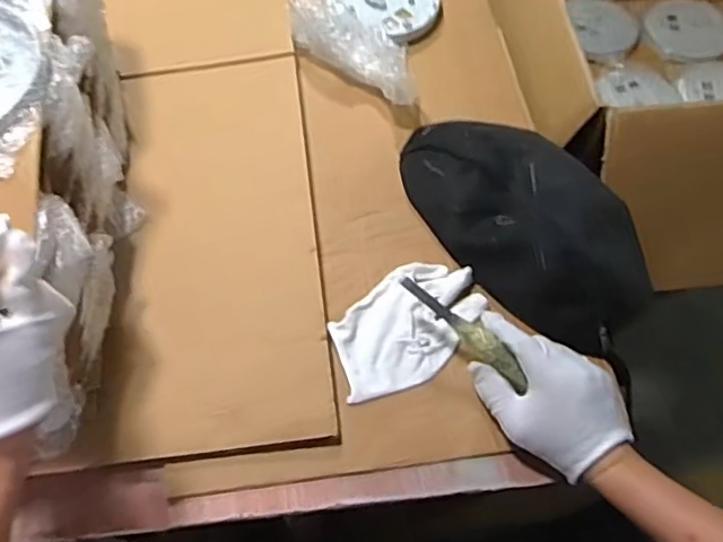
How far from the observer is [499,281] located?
1.947 feet

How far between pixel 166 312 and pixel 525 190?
35.0 cm

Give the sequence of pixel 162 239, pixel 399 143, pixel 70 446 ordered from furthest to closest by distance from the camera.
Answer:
1. pixel 399 143
2. pixel 162 239
3. pixel 70 446

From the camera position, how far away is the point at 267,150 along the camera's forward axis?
0.643m

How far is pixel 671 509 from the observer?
0.462m

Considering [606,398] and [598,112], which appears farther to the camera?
[598,112]

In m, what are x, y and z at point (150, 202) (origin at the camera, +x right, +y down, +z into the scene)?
(-0.210, -0.068, 0.622)

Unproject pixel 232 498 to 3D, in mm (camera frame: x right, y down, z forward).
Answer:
(-108, 189, 527)

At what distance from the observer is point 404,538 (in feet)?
2.143

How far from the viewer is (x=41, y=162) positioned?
43.1cm

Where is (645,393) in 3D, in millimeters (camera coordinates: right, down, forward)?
(551, 238, 1270)

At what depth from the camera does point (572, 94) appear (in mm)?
664

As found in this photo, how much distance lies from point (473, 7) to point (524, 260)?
1.226 feet

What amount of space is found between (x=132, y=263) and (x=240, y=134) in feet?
0.567

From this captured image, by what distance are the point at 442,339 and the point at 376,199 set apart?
0.163 m

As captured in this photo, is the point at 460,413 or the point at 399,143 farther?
the point at 399,143

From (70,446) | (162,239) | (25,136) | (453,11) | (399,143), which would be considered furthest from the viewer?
(453,11)

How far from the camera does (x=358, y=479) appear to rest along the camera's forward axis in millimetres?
534

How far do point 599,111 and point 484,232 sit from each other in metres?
0.178

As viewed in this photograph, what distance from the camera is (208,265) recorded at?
1.968ft

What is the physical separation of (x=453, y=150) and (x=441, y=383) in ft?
0.734

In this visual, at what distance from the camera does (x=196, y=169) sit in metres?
0.637

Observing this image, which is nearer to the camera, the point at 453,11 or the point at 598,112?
the point at 598,112
